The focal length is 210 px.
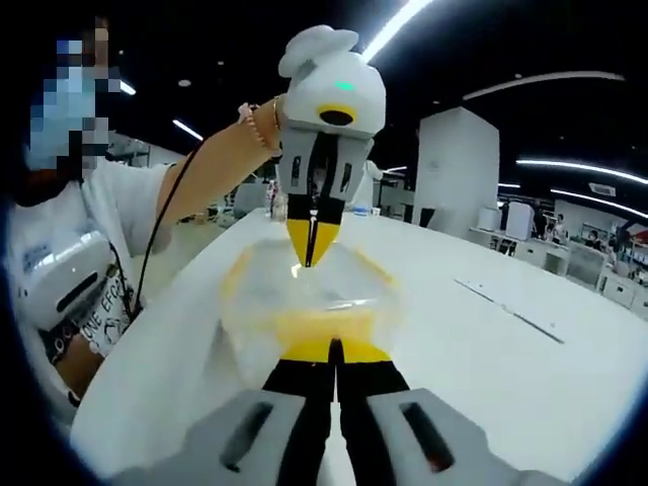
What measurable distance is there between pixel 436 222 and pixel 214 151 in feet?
6.726

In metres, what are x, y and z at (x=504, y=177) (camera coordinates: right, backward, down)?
(4.092, -3.774, -1.670)

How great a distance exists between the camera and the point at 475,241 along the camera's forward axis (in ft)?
8.407

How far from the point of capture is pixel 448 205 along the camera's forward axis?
2.772 m

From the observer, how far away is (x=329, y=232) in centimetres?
19.5

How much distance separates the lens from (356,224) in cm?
121.2

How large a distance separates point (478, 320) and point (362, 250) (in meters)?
0.405

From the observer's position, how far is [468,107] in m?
2.349

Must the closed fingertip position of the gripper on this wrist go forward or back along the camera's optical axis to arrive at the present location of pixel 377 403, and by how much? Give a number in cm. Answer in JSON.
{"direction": "back", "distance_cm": 7.4}

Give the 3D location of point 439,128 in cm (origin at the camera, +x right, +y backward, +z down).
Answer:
(169.1, -277.8, -192.0)

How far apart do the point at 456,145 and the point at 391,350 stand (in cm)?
328.6

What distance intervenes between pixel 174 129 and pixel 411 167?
20.393 feet

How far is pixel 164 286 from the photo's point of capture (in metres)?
0.266

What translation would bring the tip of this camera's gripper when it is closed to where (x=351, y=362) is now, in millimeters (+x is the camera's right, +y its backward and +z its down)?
(-4, 44, -4)

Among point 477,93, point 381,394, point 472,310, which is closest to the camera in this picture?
point 381,394

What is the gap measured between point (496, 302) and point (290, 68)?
0.466 metres

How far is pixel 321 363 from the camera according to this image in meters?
0.082

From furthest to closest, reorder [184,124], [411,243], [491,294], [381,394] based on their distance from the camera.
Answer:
[184,124] > [411,243] > [491,294] > [381,394]

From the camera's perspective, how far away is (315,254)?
0.200 metres

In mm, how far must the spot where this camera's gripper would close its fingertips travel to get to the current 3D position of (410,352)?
119

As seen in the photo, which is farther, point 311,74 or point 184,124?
point 184,124

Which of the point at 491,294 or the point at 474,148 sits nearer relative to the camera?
the point at 491,294

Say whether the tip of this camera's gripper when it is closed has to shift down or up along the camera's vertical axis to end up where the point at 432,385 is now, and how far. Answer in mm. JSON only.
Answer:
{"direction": "down", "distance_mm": 72}

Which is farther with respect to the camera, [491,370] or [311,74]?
[491,370]

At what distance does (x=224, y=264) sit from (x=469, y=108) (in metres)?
3.774

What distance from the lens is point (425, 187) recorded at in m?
3.237

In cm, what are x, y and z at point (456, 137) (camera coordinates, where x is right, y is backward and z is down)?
(177.9, -248.9, -161.5)
